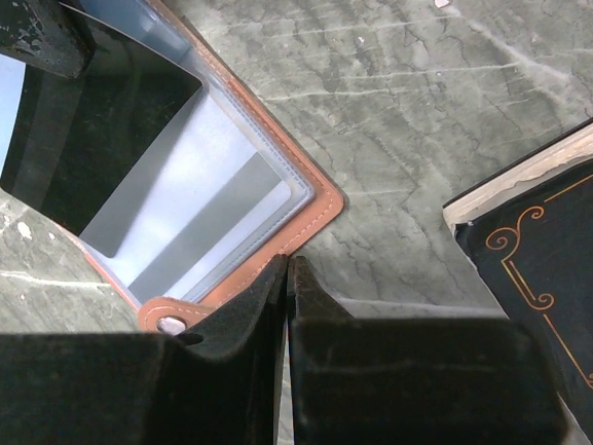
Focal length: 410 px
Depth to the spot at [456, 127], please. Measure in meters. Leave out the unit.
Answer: 0.123
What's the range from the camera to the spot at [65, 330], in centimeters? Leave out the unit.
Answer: 20.1
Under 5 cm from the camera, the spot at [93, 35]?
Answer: no
